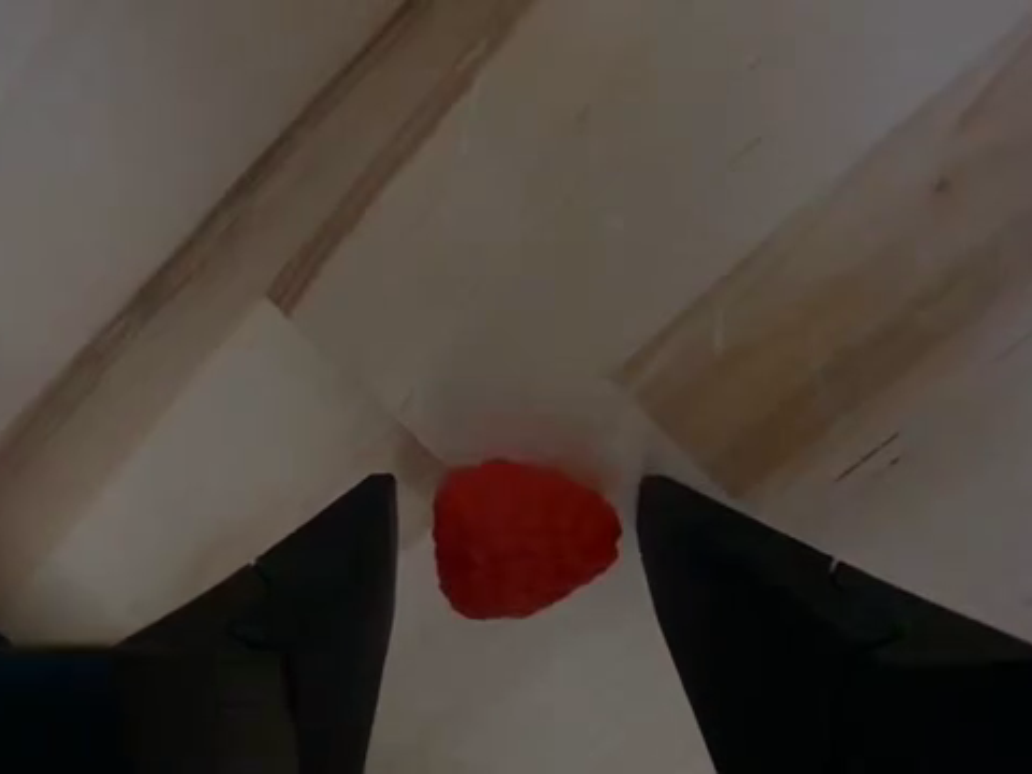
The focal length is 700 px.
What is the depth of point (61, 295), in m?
0.12
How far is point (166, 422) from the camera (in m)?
0.12
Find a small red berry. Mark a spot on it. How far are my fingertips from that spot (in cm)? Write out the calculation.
Where the fingertips would meet: at (520, 515), depth ≈ 11.0 cm
Small red berry: at (521, 540), depth ≈ 9.6 cm
Ahead = object depth − fingertip depth = 9.6 − 11.0 = -1.4 cm
Right of the fingertips ≈ -0.1 cm
Down from the fingertips ≈ 0.1 cm
Distance = √(ahead² + right² + down²) = √((-1.4)² + (-0.1)² + 0.1²) = 1.4 cm
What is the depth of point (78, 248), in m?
0.11
